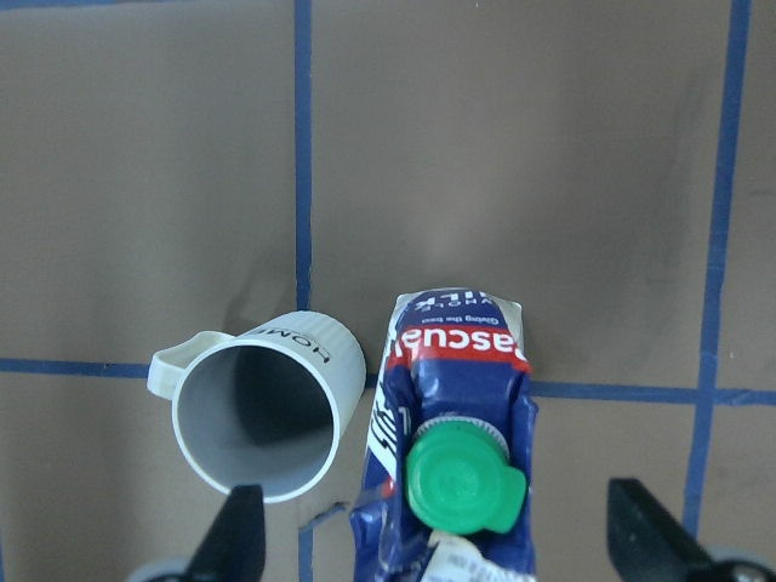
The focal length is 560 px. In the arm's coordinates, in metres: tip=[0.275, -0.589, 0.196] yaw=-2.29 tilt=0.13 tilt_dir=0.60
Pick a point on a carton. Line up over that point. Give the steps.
Carton: pixel (455, 450)
Where the gripper would land: (432, 488)
Gap right in the image ~ 0.007 m
Gap up in the image ~ 0.010 m
Image right, in the arm's axes = (cos(yaw), sin(yaw)) = (cos(-2.29), sin(-2.29)) = (-0.659, -0.752)
Image up, in the arm's axes = (-sin(yaw), cos(yaw)) = (0.752, -0.659)
Move = gap right * image right + gap up * image up = 0.007 * (-0.659, -0.752) + 0.010 * (0.752, -0.659) = (0.003, -0.012) m
Target = tip + move = (0.275, -0.589) + (0.003, -0.012) = (0.278, -0.601) m
Length of the move = sqrt(0.003**2 + (-0.012)**2) = 0.012 m
Lined up before moving (within 0.02 m)? 0.012 < 0.02, so yes
